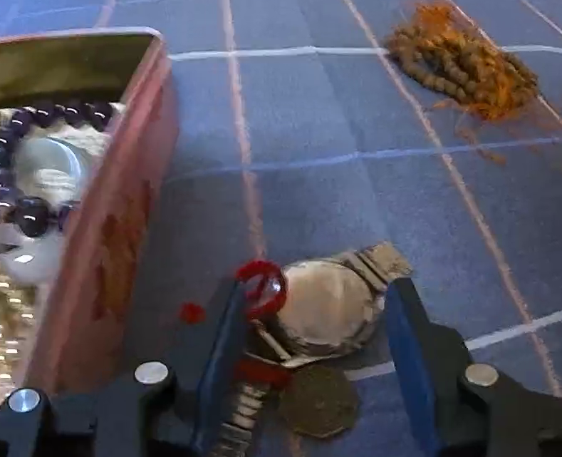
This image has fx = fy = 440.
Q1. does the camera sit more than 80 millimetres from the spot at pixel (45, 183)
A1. yes

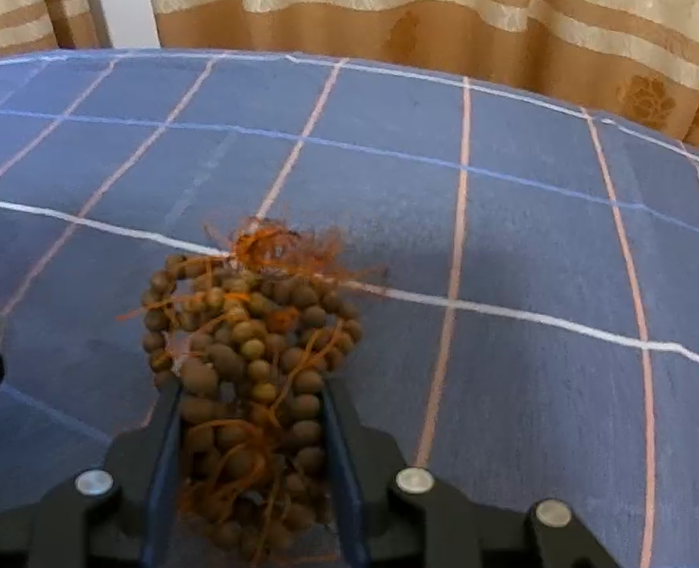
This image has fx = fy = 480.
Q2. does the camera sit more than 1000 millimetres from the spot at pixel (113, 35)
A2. no

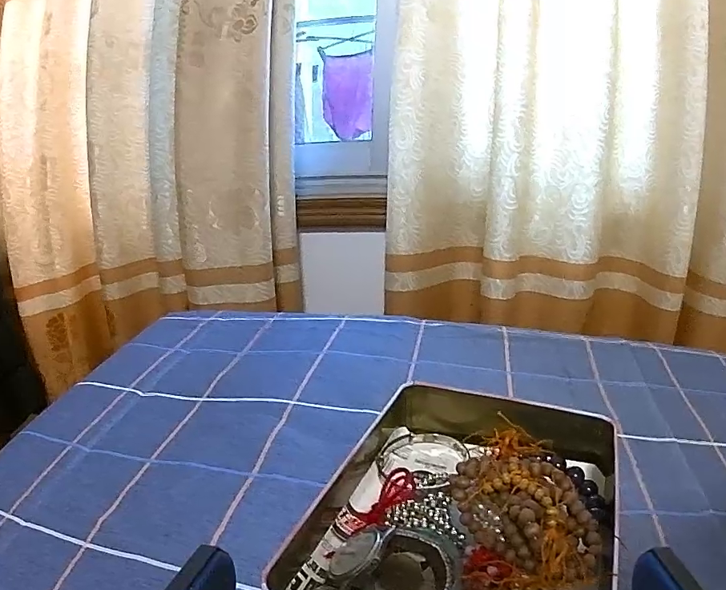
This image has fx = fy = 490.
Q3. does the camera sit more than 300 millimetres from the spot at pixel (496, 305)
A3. yes

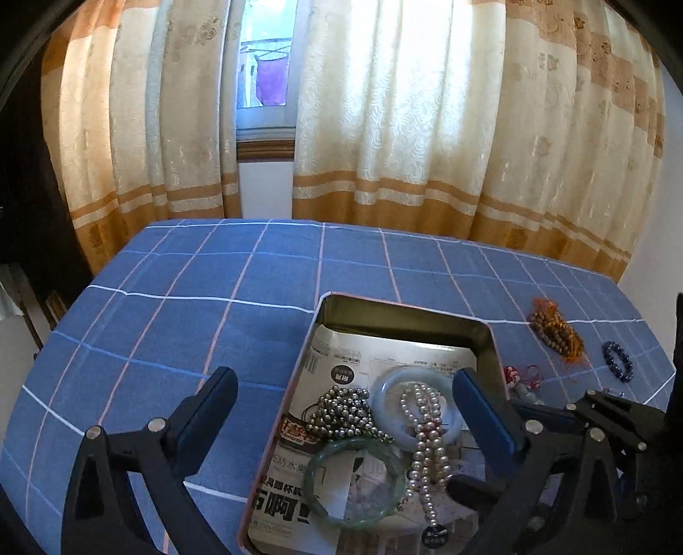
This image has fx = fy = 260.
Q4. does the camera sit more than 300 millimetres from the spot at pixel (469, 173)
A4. yes

